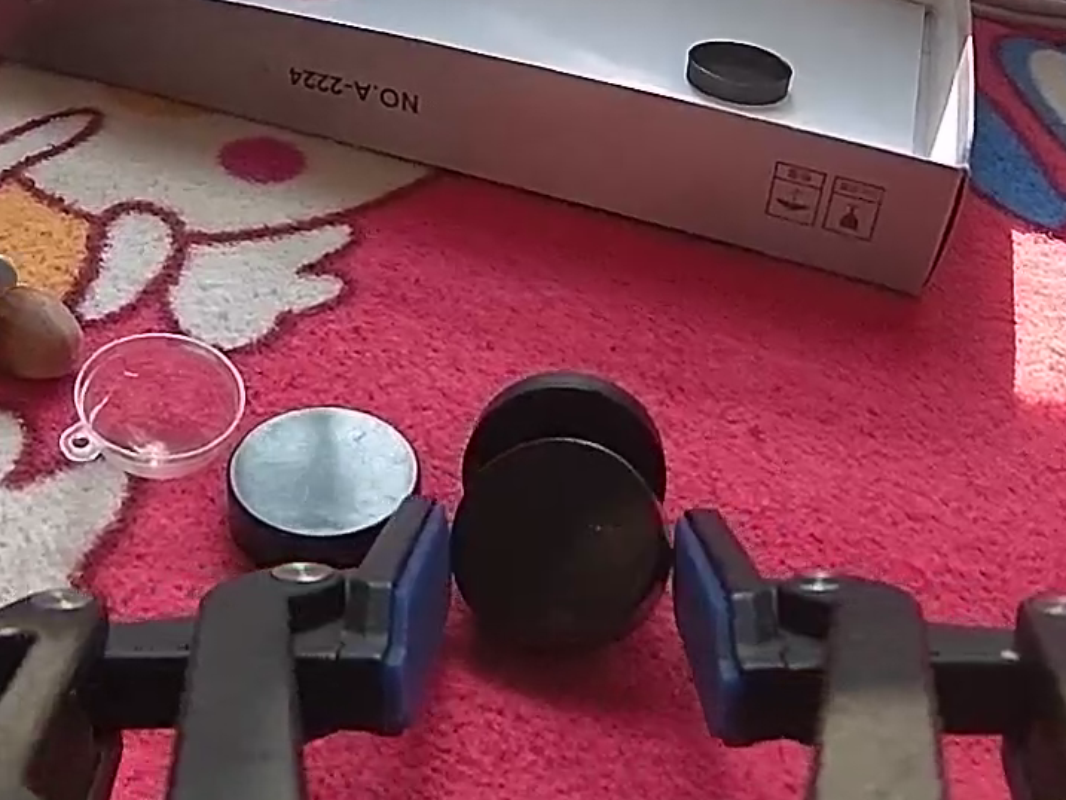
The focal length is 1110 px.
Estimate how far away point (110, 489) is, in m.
0.18
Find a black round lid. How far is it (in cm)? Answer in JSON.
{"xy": [321, 476], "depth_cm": 17.9}
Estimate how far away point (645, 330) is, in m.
0.24
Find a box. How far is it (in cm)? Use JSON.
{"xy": [519, 12], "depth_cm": 37.5}
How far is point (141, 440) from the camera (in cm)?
19.0
